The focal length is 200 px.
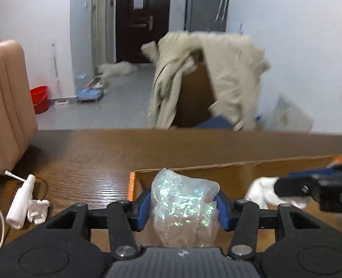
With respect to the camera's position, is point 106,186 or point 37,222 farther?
point 106,186

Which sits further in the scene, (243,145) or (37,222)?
(243,145)

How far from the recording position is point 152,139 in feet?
1.331

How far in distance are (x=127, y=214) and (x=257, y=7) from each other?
6.577ft

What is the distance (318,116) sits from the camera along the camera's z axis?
861 millimetres

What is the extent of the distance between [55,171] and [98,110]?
211.0 centimetres

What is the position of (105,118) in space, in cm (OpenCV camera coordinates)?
(-71.1, -21.9, 208.5)

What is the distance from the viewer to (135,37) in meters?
3.898

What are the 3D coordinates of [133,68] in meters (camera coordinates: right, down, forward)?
(-0.725, -1.342, 3.618)

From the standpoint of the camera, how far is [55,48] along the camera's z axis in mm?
1985

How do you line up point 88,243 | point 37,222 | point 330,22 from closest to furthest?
1. point 88,243
2. point 37,222
3. point 330,22

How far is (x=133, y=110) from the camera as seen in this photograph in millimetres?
2263

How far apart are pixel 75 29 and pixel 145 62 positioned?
216.9 centimetres

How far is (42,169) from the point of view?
31.4 cm

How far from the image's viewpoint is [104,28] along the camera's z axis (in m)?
3.213

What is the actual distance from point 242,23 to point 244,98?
4.968ft

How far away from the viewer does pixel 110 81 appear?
3.210 meters
